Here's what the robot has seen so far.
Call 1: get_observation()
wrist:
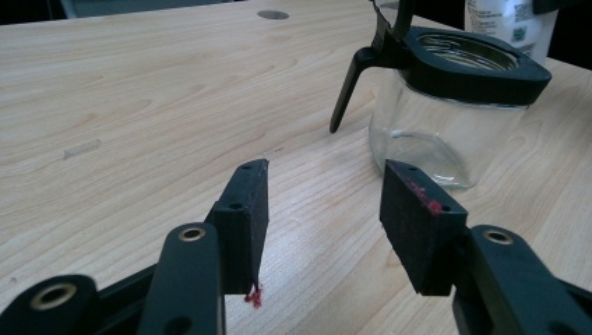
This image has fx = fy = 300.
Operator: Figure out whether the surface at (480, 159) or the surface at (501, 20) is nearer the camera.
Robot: the surface at (480, 159)
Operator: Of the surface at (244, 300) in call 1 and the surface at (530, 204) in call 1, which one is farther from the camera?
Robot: the surface at (530, 204) in call 1
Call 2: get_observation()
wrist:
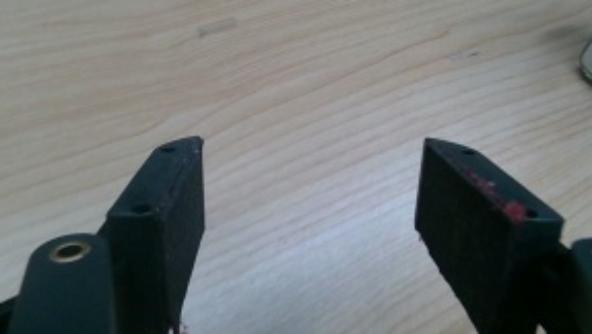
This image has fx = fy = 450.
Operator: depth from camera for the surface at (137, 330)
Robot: approximately 7.4 cm
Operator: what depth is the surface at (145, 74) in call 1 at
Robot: approximately 28.6 cm
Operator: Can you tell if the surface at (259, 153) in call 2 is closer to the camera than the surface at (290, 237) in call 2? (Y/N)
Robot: N
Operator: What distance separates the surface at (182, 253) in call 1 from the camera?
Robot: approximately 6.2 cm
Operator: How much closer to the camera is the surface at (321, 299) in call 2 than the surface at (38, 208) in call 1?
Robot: 2.4 cm
